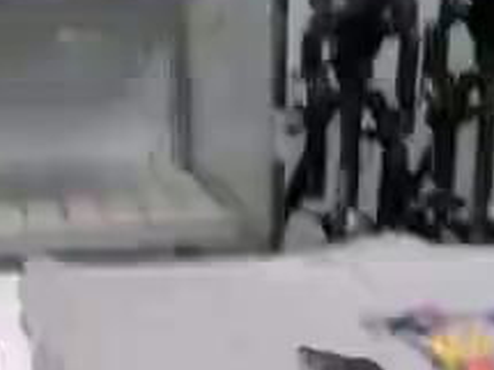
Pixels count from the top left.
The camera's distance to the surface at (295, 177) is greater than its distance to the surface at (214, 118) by 26cm.
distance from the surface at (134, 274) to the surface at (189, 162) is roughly 69cm
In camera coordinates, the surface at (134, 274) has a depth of 68cm.
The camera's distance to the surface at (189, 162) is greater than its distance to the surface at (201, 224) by 27cm.
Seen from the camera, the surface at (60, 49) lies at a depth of 135cm.
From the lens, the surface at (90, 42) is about 137cm away.
